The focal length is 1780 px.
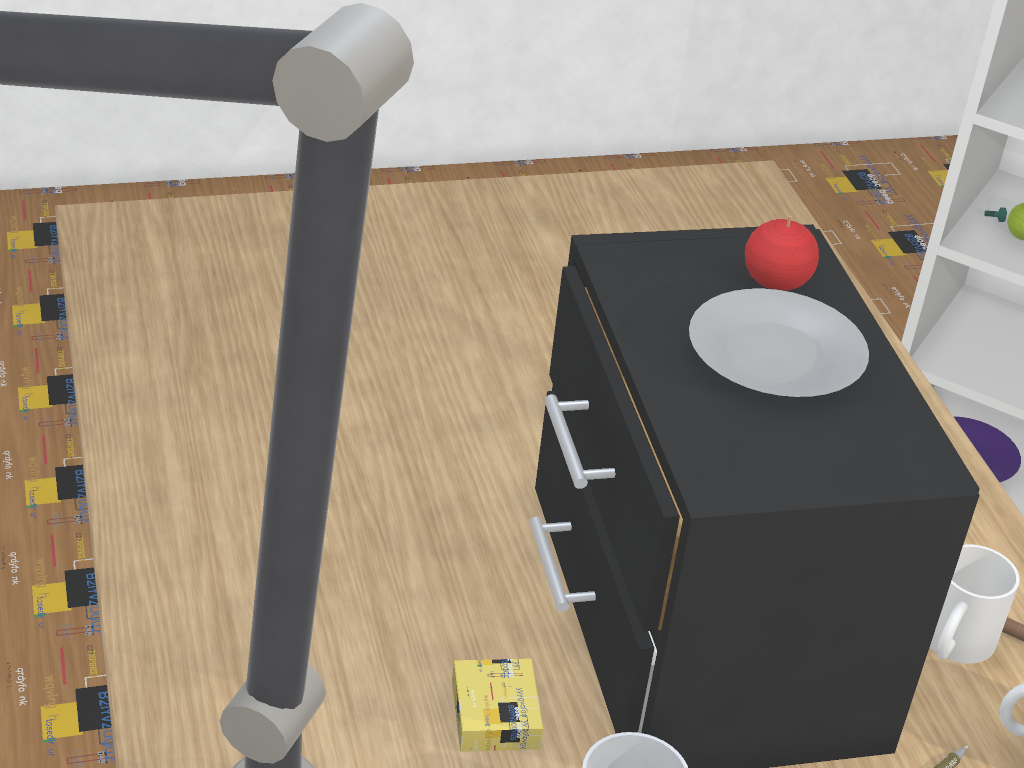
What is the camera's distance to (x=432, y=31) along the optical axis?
365.3 cm

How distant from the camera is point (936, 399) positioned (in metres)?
1.920

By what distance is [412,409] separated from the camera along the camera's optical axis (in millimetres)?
1829

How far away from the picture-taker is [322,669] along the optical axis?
5.044 feet

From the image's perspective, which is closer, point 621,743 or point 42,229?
point 621,743

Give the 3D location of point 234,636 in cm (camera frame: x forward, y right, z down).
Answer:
(155.9, -24.3, 22.1)

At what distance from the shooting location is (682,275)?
1.538 metres

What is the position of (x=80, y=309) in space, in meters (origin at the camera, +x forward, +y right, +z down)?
(1.916, -0.464, -0.080)

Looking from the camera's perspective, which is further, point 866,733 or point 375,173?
point 375,173

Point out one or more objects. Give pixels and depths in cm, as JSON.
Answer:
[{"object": "plate", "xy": [779, 342], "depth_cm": 146.5}, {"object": "box", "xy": [496, 705], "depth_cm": 148.6}]

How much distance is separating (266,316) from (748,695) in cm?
75.4

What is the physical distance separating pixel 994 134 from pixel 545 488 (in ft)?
4.959

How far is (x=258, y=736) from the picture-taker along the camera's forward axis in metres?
1.315

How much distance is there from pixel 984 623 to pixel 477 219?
2.698 feet

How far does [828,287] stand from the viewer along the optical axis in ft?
5.062

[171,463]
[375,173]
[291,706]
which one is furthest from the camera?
[375,173]

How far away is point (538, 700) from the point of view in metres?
1.495

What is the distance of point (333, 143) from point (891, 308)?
2711 millimetres
